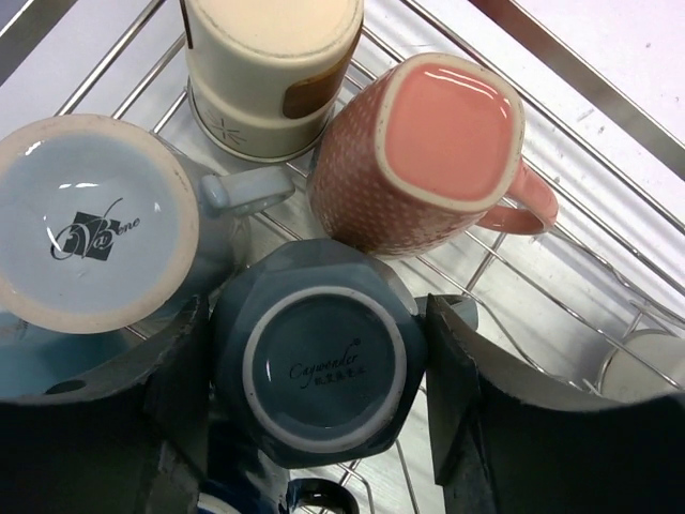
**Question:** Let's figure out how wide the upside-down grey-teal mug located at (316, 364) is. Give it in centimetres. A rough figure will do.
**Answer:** 6 centimetres wide.

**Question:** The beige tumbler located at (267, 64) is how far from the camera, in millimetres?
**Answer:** The camera is 144 millimetres from the beige tumbler located at (267, 64).

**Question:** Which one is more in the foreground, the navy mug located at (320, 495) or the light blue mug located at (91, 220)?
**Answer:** The closer one is the light blue mug.

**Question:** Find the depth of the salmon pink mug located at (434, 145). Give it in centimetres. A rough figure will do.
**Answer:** 13 centimetres, roughly.

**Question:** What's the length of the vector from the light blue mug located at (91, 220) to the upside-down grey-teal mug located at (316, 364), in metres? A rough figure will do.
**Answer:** About 0.08 metres apart.

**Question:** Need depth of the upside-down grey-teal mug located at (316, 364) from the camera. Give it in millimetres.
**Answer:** It's 119 millimetres away.

